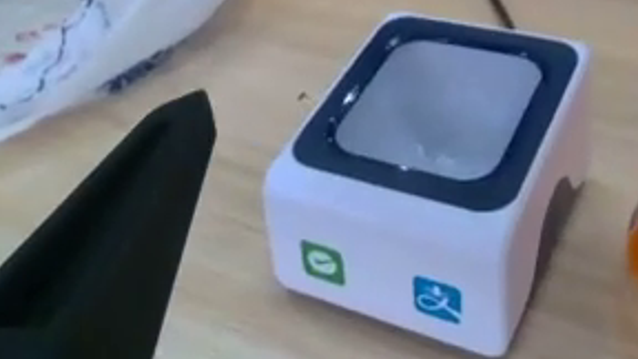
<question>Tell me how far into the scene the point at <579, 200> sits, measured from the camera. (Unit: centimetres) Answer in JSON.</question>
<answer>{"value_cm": 30.7}</answer>
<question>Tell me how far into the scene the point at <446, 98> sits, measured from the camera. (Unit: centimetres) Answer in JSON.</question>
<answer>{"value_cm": 27.3}</answer>
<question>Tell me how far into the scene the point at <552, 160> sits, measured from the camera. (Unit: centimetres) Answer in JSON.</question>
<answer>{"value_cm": 25.8}</answer>
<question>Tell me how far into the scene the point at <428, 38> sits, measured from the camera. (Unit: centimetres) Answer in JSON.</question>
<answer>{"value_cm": 30.0}</answer>
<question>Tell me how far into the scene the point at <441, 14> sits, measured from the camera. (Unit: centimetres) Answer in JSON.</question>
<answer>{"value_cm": 44.6}</answer>
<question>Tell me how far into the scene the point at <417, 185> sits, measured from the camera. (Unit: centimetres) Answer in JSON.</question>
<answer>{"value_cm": 24.7}</answer>
